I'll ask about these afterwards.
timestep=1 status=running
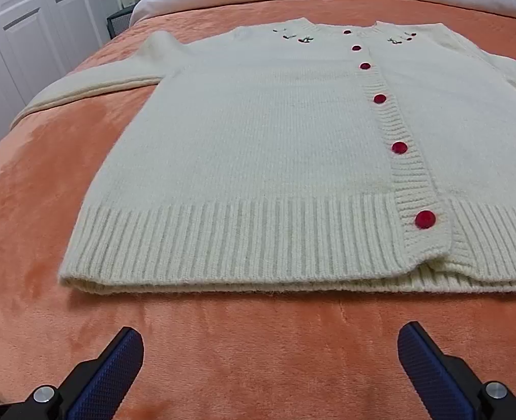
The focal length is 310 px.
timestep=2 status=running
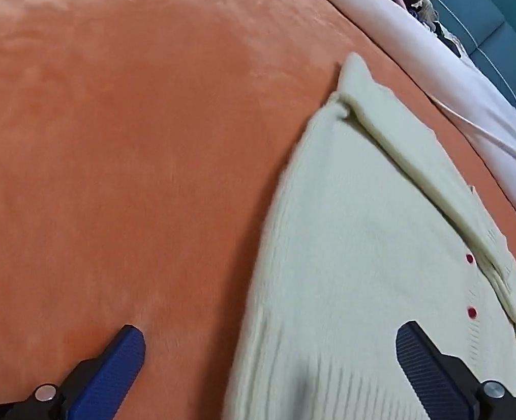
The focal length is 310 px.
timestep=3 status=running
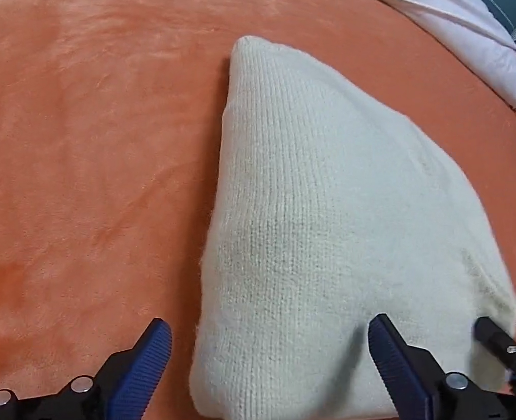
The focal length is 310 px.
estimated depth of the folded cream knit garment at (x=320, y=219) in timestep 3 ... 143 millimetres
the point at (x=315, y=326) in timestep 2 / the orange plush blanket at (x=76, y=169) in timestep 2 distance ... 141 millimetres
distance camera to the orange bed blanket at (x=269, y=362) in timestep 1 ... 139 millimetres
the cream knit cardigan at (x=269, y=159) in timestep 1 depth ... 232 millimetres
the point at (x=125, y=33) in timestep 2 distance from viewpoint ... 194 millimetres
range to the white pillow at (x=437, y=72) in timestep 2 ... 771 millimetres
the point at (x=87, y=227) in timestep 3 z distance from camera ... 160 millimetres
